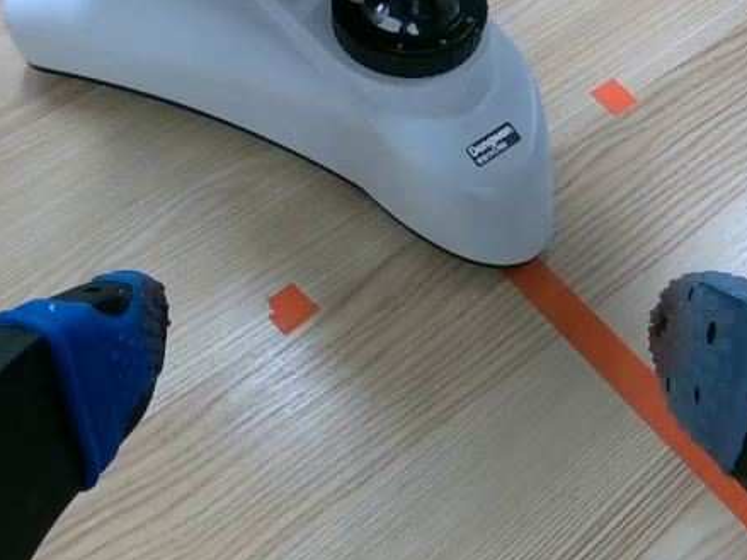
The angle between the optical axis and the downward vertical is 28°.
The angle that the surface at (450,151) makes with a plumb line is 72°.
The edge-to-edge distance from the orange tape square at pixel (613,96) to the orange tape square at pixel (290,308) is 0.19 meters.
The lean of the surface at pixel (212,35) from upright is 63°.
